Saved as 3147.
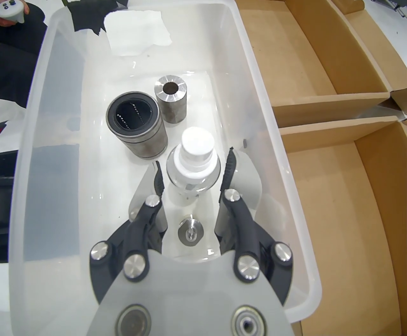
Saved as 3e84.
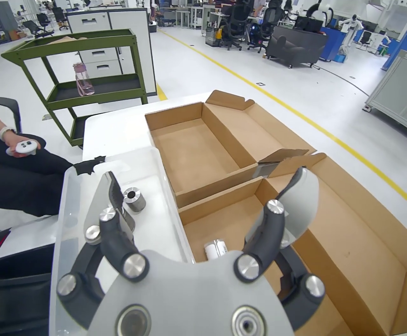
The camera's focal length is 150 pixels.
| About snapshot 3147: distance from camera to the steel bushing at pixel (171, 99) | 172 mm |
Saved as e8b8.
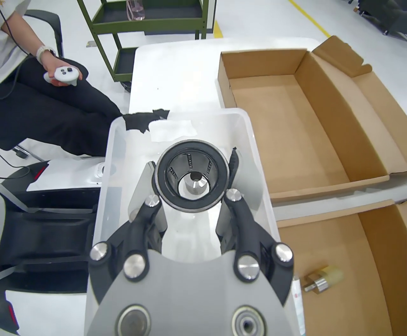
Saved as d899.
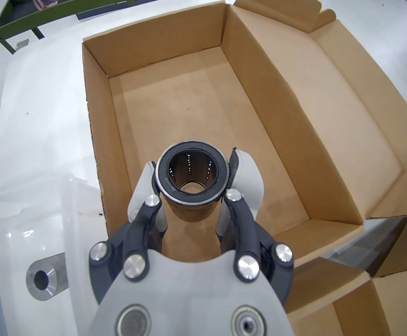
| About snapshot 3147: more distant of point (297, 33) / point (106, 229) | Point (297, 33) |
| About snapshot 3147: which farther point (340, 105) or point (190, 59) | Point (190, 59) |
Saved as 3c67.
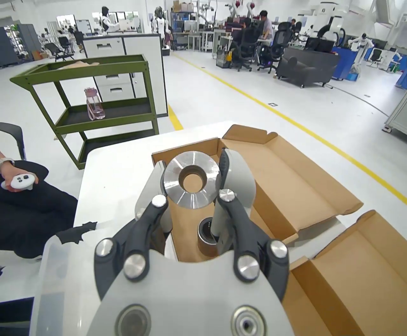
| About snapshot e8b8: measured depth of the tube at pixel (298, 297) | 170 mm |
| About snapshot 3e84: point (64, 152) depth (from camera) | 1273 mm |
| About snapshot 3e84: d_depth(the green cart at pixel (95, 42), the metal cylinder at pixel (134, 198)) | 465 mm |
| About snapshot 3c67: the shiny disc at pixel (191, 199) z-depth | 99 mm |
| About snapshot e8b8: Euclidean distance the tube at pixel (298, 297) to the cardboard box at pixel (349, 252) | 129 mm |
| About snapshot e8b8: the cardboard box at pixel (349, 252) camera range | 217 mm |
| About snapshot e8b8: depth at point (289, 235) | 231 mm |
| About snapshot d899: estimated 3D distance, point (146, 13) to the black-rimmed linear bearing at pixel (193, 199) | 401 mm |
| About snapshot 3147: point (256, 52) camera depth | 262 mm |
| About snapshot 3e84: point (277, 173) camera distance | 337 mm |
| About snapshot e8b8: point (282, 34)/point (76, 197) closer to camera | Point (76, 197) |
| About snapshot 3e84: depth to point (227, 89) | 2015 mm |
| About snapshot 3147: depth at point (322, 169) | 209 mm |
